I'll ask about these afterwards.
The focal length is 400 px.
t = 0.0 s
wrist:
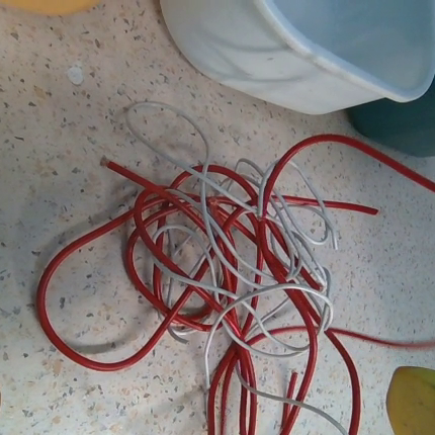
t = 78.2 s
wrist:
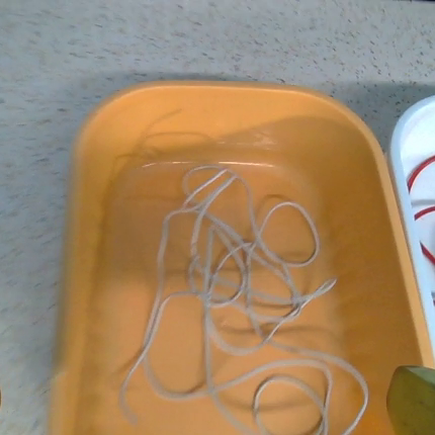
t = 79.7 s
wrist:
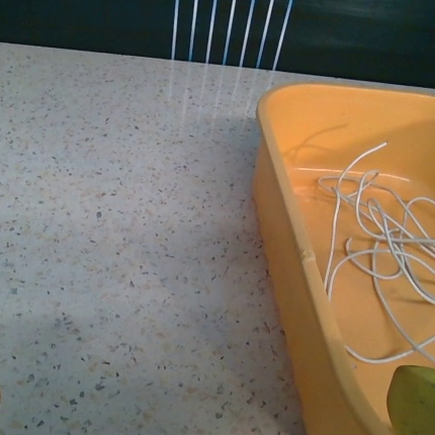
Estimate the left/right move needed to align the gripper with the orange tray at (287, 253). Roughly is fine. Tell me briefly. Around 4 cm right.
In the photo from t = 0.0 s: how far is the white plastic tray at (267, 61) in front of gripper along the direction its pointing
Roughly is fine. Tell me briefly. 12 cm ahead.
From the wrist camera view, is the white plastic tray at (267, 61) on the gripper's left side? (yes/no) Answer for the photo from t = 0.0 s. no
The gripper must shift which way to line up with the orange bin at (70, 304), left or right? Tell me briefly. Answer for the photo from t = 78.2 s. Confirmed: left.
